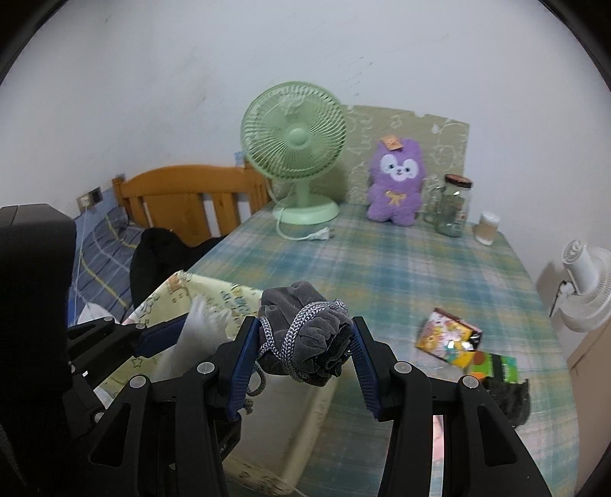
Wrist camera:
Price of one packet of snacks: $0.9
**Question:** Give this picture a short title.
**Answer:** A robot gripper lifts a bundled cloth beside a cluttered plaid table.

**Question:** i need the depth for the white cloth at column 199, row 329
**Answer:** 0.120 m

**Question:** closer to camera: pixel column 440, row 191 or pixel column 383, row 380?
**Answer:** pixel column 383, row 380

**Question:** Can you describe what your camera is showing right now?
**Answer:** My gripper is holding a bundled dark grey cloth over a fabric-lined box, beside a plaid-covered table with a green fan, a purple plush toy, jars and small colourful packets on it.

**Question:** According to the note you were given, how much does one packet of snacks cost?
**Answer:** One packet of snacks costs $0.9.

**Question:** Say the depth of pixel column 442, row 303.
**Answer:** 0.320 m

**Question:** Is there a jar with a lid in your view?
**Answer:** Yes, there is.

